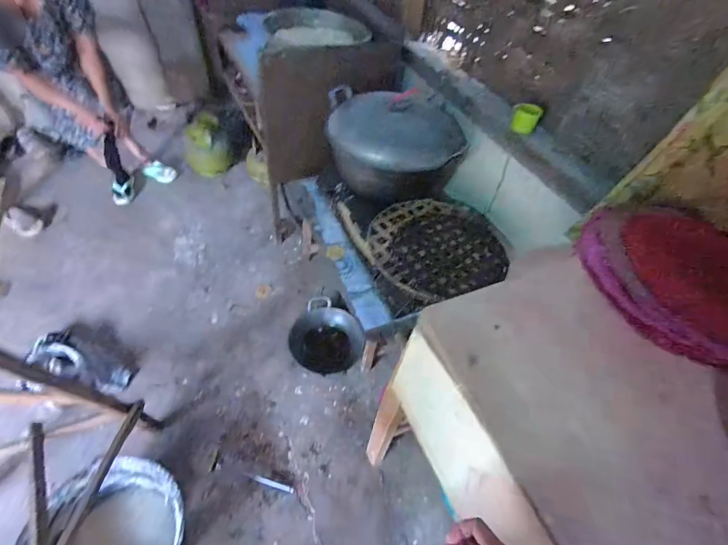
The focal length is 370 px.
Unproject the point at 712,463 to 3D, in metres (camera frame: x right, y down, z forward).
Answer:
(0.498, 0.273, 0.528)

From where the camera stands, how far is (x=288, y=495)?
1263 mm

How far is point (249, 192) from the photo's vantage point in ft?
7.546

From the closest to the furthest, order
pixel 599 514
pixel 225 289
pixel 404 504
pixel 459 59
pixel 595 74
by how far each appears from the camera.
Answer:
1. pixel 599 514
2. pixel 595 74
3. pixel 404 504
4. pixel 459 59
5. pixel 225 289

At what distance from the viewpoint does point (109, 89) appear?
169.5 cm

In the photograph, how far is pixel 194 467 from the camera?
127.5cm

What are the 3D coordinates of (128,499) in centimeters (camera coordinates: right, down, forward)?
(-76.3, 73.4, 119.4)

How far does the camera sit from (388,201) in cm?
127.2

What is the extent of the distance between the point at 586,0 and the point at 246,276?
1.626 meters

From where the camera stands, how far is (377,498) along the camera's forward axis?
127.4 centimetres

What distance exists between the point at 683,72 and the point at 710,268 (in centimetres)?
46.2

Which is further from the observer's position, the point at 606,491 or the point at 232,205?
the point at 232,205

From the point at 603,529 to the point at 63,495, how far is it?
4.589 feet

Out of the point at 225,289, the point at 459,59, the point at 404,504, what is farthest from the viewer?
the point at 225,289

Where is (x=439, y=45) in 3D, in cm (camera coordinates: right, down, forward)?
(33.5, -99.8, 162.4)

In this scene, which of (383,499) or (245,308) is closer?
(383,499)

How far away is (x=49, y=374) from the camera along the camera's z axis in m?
1.426

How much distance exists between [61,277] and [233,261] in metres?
0.779

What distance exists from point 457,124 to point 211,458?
1.538 meters

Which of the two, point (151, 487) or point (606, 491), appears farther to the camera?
point (151, 487)

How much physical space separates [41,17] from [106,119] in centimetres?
40.1

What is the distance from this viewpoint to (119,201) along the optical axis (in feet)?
6.985

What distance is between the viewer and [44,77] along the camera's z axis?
1524 millimetres
